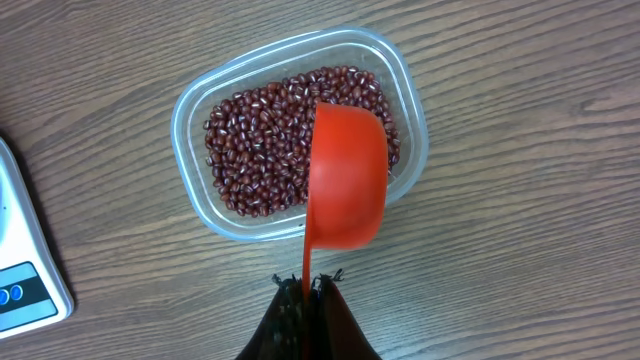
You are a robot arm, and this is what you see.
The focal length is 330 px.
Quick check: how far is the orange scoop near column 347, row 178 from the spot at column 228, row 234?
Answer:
0.136 m
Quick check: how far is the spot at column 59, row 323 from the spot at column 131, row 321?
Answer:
0.073 m
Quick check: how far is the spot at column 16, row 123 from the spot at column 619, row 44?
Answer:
0.517 m
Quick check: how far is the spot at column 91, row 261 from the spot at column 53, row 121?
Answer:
0.133 m
